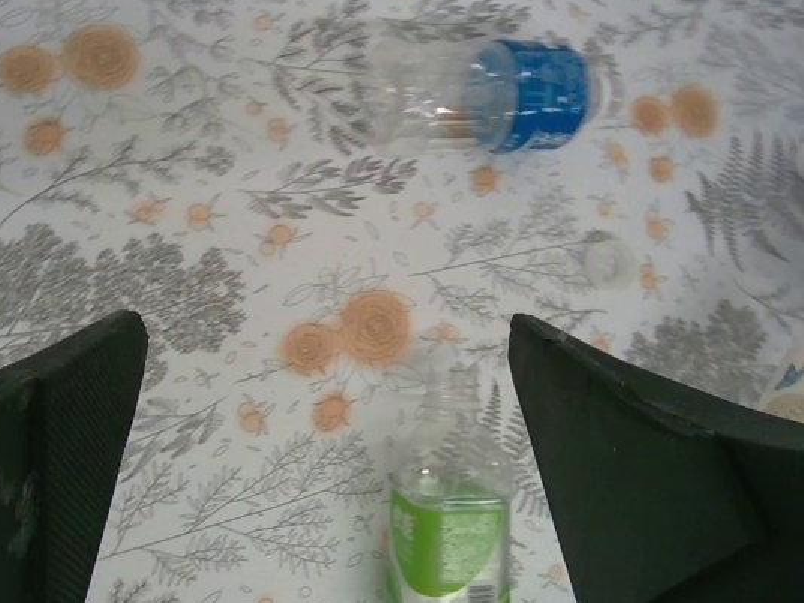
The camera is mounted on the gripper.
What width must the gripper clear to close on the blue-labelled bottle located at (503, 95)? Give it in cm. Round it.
6 cm
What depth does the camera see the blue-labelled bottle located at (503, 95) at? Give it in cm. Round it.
33 cm
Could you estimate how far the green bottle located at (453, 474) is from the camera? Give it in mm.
344 mm
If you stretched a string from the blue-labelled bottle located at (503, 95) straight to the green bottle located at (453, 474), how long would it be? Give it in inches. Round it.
9 in
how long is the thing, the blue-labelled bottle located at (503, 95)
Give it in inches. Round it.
5 in
